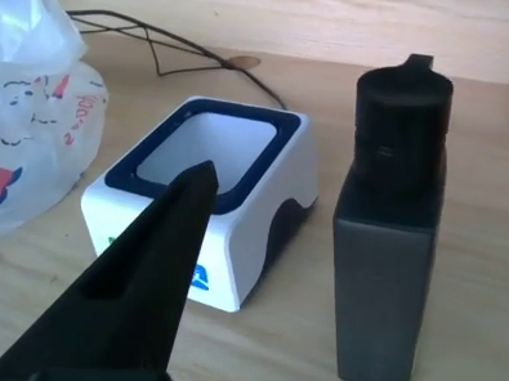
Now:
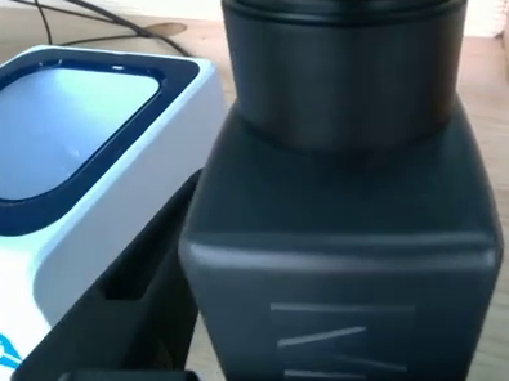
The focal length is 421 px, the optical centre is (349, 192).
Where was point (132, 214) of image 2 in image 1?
[266, 208]
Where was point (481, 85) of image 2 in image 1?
[494, 126]
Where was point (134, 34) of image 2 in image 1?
[220, 65]
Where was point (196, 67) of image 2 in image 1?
[298, 119]
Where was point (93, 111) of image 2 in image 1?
[239, 144]
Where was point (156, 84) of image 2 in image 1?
[275, 129]
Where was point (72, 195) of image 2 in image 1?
[241, 195]
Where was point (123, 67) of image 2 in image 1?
[251, 115]
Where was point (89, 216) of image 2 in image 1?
[250, 207]
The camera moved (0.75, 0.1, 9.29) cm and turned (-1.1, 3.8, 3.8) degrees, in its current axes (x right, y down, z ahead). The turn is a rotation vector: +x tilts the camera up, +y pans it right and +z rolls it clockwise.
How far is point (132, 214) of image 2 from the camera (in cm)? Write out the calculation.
In image 1: (266, 208)
Lens distortion: small
With the camera's turn undone = (266, 208) rotated by (1.1, -3.8, -3.8) degrees = (238, 207)
Shift in x = 238 - 132 = 106 px
Pixels from centre = 238 - 349 = -111 px
Depth = (focal length * move right - pixels from centre * move ahead) / shift = (421 * 0.75 - (-111) * 9.29) / 106 = (315.75 - (-1031.19)) / 106 = 1346.94 / 106 = 12.7 cm
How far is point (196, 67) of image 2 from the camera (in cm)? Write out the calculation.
In image 1: (298, 119)
Lens distortion: small
With the camera's turn undone = (298, 119) rotated by (1.1, -3.8, -3.8) degrees = (264, 114)
Shift in x = 264 - 196 = 68 px
Pixels from centre = 264 - 349 = -85 px
Depth = (focal length * move right - pixels from centre * move ahead) / shift = (421 * 0.75 - (-85) * 9.29) / 68 = (315.75 - (-789.65)) / 68 = 1105.4 / 68 = 16.3 cm
